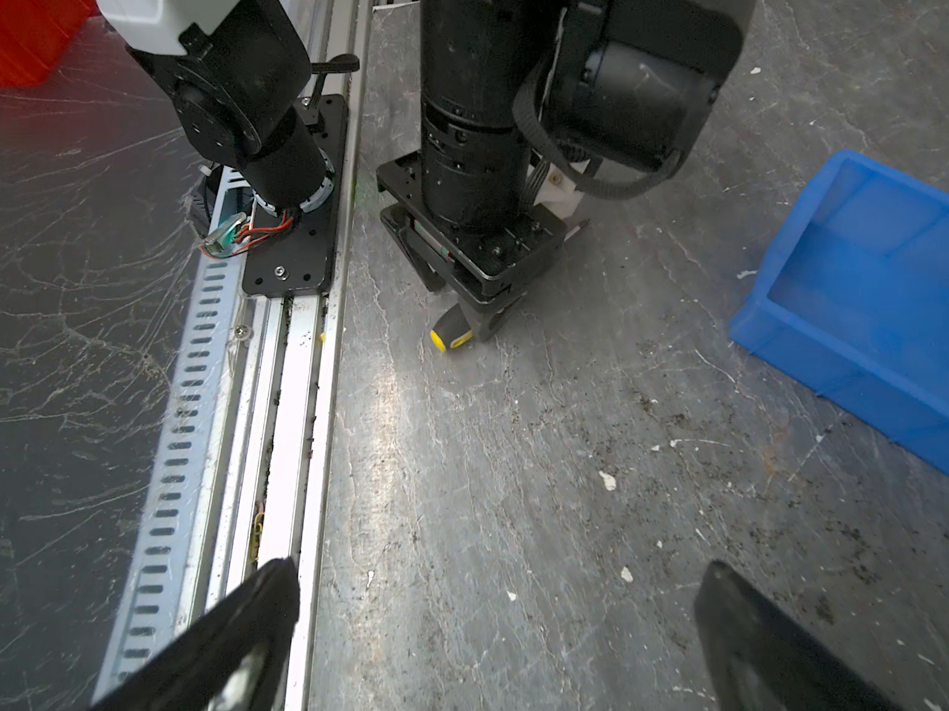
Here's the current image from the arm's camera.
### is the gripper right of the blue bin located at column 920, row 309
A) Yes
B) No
B)

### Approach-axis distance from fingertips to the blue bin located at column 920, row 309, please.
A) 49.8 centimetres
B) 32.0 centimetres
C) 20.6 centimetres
C)

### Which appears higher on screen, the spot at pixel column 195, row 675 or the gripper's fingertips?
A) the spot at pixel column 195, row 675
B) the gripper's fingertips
B)

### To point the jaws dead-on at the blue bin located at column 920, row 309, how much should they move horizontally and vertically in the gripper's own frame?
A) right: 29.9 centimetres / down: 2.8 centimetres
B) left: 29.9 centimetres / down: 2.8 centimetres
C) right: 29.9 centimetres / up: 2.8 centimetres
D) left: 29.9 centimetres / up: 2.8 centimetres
A)

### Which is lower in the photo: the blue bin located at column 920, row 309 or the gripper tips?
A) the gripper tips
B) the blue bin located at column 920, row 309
A)

